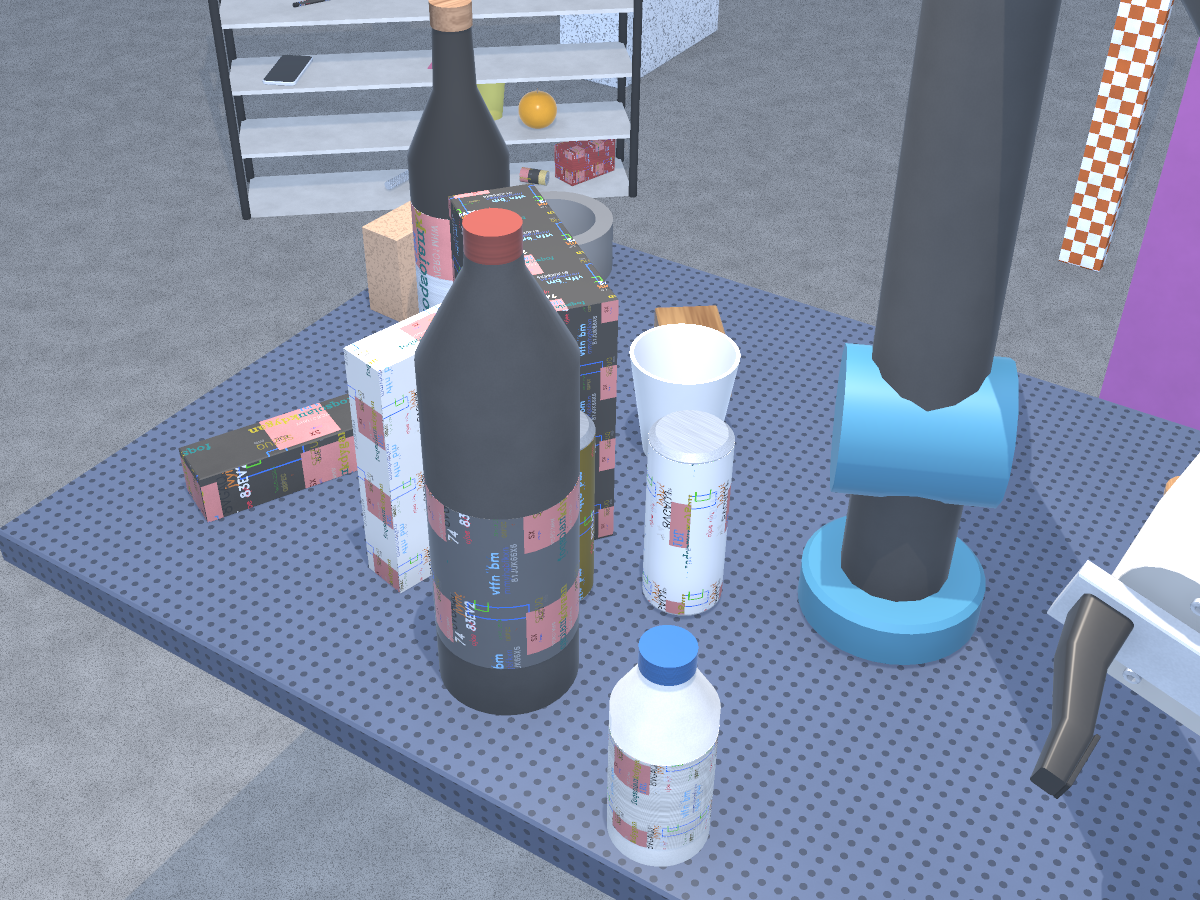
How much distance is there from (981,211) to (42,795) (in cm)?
149.9

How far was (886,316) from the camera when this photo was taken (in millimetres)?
792

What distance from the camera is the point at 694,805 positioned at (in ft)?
2.426

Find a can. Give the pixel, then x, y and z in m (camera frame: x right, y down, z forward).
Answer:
[687, 511], at (0.054, 0.038, 0.860)

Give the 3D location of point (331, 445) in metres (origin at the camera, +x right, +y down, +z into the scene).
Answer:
(-0.194, -0.003, 1.011)

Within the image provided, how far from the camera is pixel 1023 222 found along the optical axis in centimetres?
304.9

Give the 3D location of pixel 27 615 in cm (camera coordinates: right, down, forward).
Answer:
(-83.6, 24.2, 204.3)

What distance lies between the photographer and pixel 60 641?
2001 millimetres

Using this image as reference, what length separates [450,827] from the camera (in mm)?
1751

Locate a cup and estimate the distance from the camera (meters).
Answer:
(682, 364), 1.058 meters

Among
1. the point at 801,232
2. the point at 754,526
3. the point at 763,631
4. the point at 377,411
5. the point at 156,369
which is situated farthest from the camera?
the point at 801,232

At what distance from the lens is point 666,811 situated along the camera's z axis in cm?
73.4

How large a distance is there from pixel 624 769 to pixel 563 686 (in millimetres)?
137

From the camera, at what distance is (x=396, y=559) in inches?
35.99

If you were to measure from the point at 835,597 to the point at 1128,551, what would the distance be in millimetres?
505

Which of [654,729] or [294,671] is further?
[294,671]

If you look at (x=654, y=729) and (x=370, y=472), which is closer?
(x=654, y=729)

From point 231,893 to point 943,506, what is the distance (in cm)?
116.5

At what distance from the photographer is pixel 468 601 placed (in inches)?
31.36
